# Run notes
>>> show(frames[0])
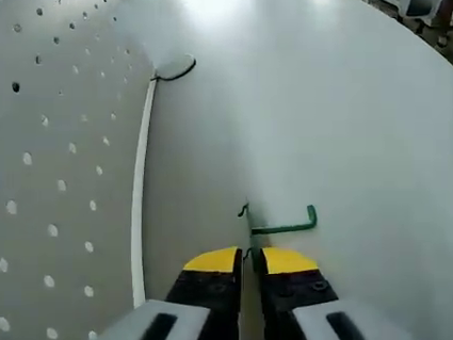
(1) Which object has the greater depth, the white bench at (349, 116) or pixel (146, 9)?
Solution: Pixel (146, 9)
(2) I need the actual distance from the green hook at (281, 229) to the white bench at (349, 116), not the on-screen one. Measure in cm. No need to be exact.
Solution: 10 cm
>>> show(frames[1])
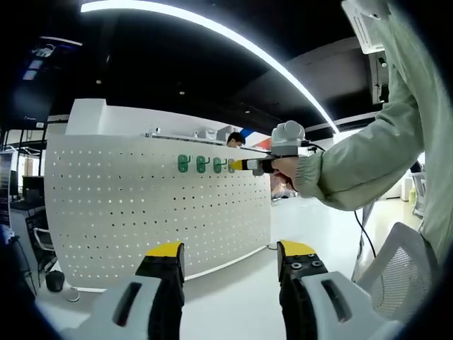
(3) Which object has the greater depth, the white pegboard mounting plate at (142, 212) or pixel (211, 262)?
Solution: Pixel (211, 262)
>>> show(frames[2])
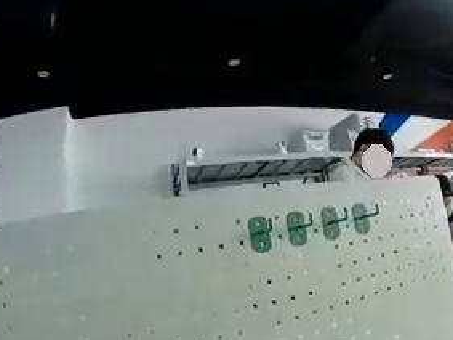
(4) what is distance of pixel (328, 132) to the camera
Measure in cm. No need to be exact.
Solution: 320 cm
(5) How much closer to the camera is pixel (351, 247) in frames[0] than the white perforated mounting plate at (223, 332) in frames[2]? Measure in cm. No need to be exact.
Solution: 25 cm
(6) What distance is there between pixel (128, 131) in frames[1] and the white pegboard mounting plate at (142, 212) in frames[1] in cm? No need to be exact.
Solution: 273 cm
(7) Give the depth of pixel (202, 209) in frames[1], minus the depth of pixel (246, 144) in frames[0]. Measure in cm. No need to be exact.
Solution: 21 cm
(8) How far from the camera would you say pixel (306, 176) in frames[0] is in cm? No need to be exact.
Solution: 14 cm
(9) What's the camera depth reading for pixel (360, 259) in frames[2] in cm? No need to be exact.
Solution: 43 cm
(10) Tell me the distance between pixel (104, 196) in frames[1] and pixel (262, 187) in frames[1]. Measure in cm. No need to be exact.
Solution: 49 cm
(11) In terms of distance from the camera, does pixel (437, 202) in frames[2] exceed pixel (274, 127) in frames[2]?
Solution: No
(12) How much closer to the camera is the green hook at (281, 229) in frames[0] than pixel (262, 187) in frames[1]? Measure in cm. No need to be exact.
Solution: 41 cm
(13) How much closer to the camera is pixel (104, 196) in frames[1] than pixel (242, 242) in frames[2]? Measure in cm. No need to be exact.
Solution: 17 cm
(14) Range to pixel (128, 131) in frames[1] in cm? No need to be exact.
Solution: 225 cm
